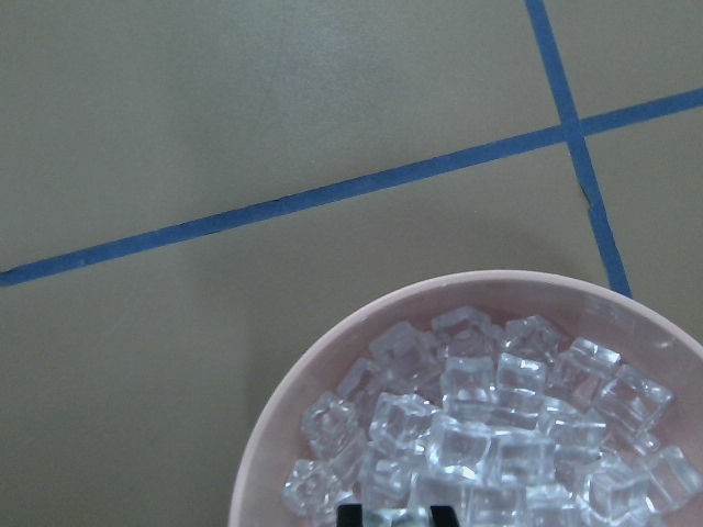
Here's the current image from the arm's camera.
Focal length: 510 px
**The point at 203,362 — depth?
A: 59.1 centimeters B: 6.7 centimeters C: 28.6 centimeters D: 13.8 centimeters**
C

**Which one is more distant from the lens: the point at 71,82 or the point at 593,434?
A: the point at 593,434 B: the point at 71,82**
B

**What's the depth to the point at 664,439?
A: 22.0 centimeters B: 91.3 centimeters C: 44.8 centimeters D: 10.8 centimeters**
A

